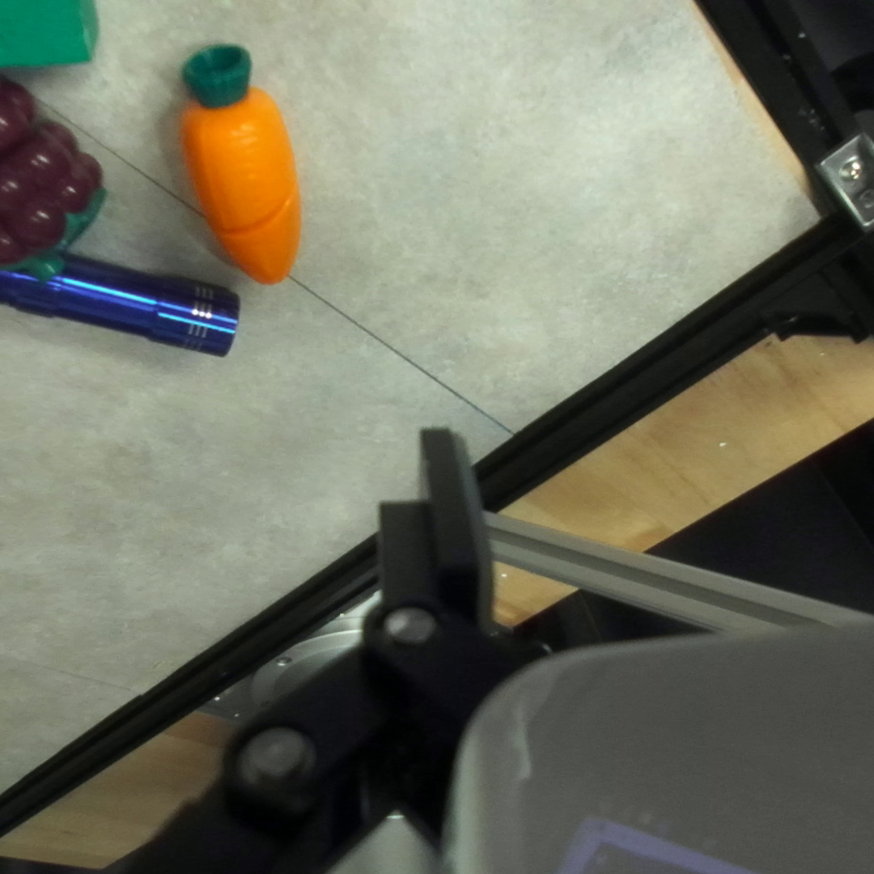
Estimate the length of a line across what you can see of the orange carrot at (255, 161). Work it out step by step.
True span ~ 3.4 cm
Endpoints: (188, 178), (293, 152)
Span in pixels = sqrt((293 - 188)**2 + (178 - 152)**2) = 108 px
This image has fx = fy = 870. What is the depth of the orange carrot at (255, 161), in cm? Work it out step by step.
Depth = focal length * true span / span in pixels = 870 * 3.4 / 108 = 27.4 cm
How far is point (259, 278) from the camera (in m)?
0.311
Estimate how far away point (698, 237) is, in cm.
35.2
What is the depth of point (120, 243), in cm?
31.7
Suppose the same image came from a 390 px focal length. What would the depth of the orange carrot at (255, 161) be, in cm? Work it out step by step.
Depth = focal length * true span / span in pixels = 390 * 3.4 / 108 = 12.3 cm
